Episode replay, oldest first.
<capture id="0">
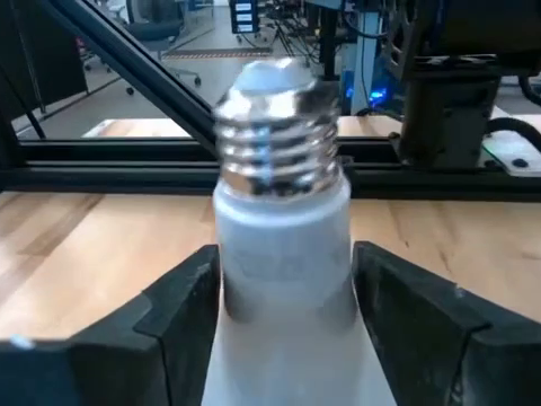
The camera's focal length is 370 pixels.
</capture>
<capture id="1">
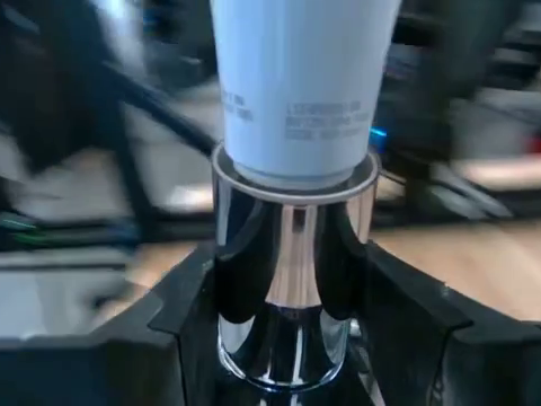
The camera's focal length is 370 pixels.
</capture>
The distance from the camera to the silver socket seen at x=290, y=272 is 8.1 centimetres.
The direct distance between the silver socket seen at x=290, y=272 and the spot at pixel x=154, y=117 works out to 42.2 centimetres.
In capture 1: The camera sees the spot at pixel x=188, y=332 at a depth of 6.7 centimetres.
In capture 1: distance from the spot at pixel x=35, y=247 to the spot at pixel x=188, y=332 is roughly 57.4 centimetres
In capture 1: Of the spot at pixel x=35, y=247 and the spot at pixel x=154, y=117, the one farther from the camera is the spot at pixel x=35, y=247.
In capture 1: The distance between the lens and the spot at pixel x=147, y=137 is 47.1 centimetres.
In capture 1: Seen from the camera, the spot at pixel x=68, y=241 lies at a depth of 52.2 centimetres.
